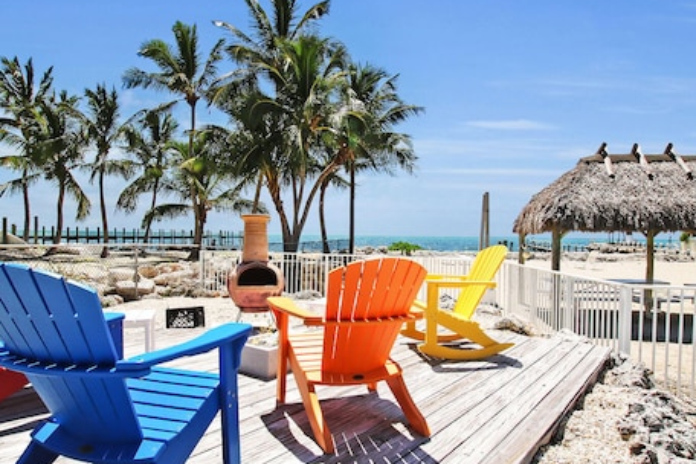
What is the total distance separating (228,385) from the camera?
236cm

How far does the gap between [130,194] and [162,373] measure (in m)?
27.2

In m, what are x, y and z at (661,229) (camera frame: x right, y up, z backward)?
(6.89, 0.05, -12.09)

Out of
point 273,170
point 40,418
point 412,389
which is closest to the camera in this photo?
point 40,418

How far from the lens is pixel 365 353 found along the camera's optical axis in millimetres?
3061

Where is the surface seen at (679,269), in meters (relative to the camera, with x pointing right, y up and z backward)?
(14.30, -1.61, -23.69)

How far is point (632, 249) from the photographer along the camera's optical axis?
120 ft

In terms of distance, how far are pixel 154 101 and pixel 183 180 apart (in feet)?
12.1

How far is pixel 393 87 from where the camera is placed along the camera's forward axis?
80.9ft

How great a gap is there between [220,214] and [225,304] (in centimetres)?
1711

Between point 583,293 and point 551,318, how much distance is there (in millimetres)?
1042

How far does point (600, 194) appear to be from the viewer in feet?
41.0

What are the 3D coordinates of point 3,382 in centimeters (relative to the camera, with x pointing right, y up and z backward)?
(-193, -84, -312)

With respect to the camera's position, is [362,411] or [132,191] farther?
[132,191]

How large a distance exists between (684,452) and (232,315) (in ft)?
21.4

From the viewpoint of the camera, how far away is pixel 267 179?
2046cm

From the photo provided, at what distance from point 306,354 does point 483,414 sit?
46.2 inches

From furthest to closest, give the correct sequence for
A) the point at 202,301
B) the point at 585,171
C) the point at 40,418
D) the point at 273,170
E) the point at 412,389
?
the point at 273,170
the point at 585,171
the point at 202,301
the point at 412,389
the point at 40,418

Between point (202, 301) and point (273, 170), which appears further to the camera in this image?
point (273, 170)

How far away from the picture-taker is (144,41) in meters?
23.7

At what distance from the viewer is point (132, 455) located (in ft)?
6.24

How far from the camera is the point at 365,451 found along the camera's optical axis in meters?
2.85

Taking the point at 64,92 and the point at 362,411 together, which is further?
the point at 64,92
